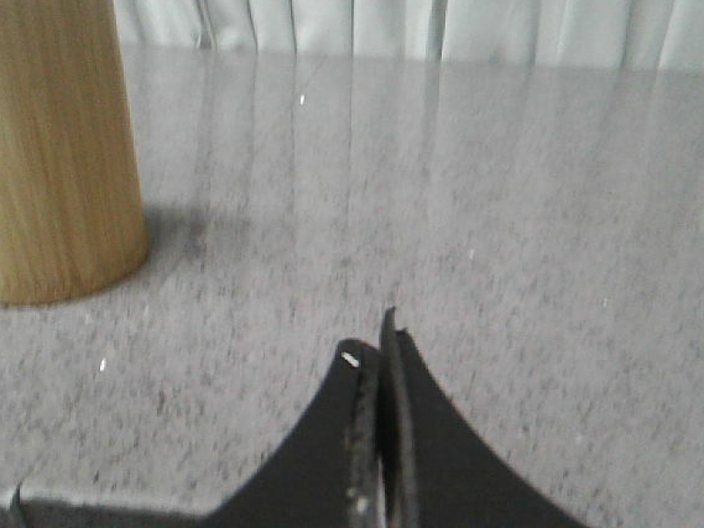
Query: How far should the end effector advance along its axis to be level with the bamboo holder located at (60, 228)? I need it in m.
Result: About 0.142 m.
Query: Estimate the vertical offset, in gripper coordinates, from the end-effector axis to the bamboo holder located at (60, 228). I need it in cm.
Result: Down: 2.5 cm.
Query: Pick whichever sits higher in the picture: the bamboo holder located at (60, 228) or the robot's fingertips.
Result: The bamboo holder located at (60, 228).
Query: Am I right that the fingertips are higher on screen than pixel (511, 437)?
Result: Yes.
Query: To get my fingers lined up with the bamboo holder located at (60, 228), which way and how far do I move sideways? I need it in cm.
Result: Left: 13.3 cm.
